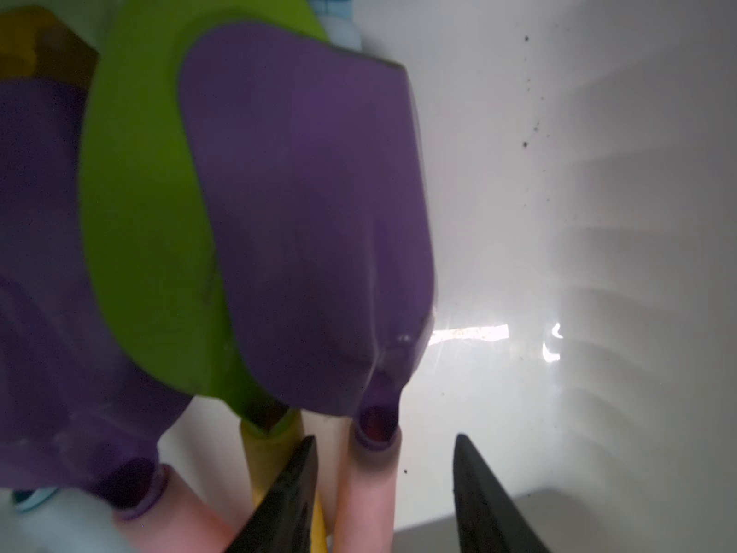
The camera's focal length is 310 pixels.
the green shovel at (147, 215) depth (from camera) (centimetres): 6
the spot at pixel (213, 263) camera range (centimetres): 7
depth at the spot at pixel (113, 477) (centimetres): 8
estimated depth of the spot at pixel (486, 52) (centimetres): 10
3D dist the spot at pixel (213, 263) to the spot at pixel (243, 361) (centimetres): 2
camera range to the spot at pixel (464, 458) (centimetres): 8
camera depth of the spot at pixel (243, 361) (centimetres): 7
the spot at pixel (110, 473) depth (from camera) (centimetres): 8
